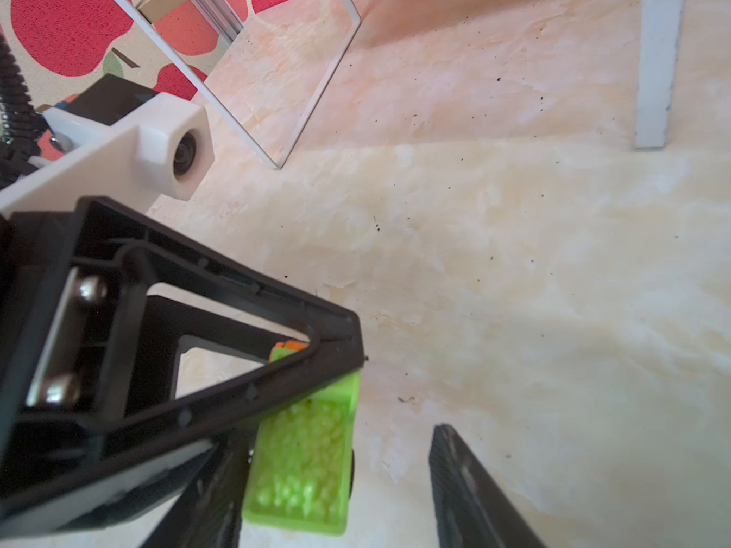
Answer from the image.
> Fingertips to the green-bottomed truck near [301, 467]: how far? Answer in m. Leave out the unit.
0.010
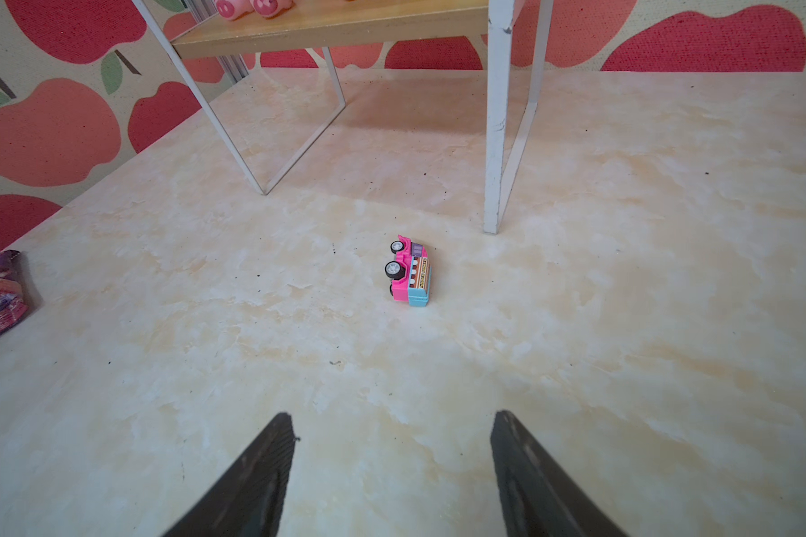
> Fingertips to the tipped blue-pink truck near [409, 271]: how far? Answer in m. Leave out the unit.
0.145
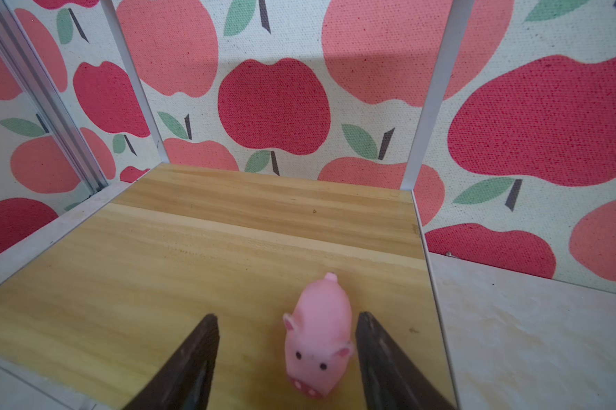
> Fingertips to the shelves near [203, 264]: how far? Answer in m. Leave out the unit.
0.097
